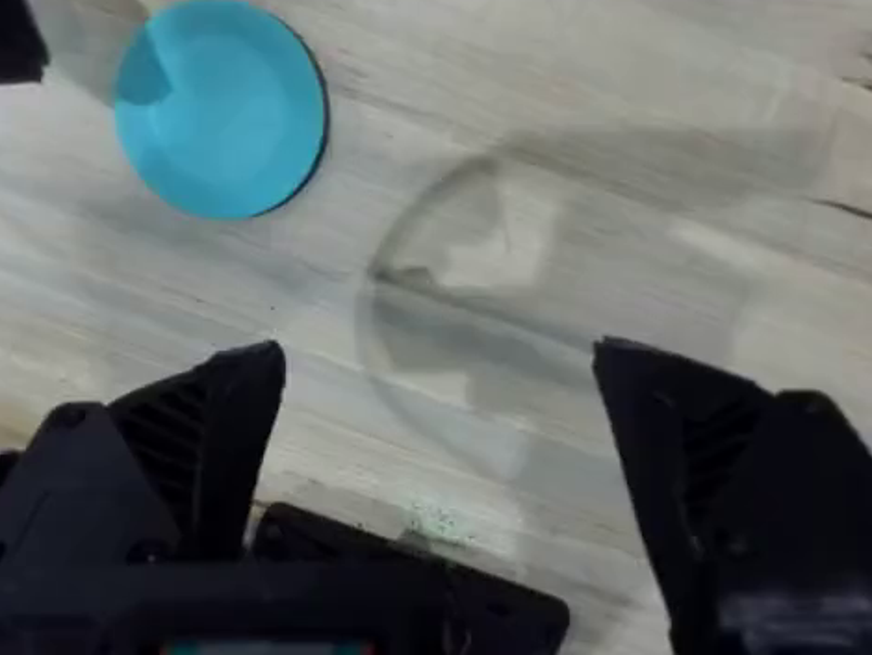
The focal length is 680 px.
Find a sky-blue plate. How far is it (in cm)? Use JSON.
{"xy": [218, 101], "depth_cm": 36.6}
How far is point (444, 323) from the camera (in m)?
0.389
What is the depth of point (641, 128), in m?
0.359
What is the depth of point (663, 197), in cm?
36.6
